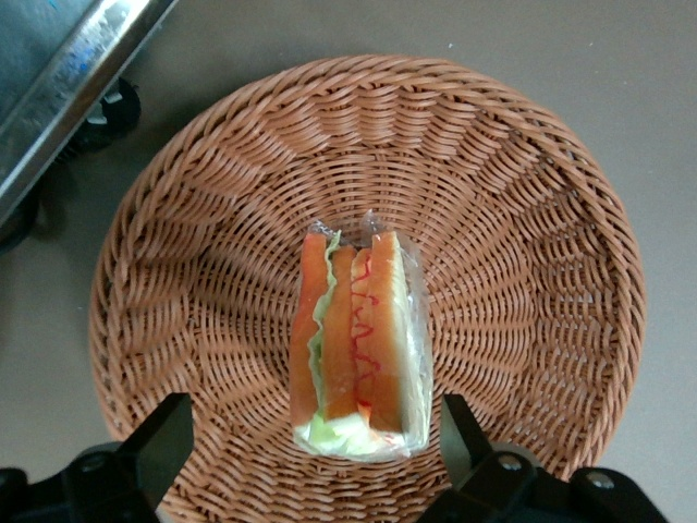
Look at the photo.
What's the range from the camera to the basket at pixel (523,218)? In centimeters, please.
About 25.3 centimeters.
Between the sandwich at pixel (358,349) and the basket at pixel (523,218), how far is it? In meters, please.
About 0.147 meters.
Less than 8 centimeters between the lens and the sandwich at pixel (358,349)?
No.
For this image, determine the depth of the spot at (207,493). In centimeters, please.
About 24.1 centimeters.
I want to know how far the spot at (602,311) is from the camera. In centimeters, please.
About 23.6 centimeters.
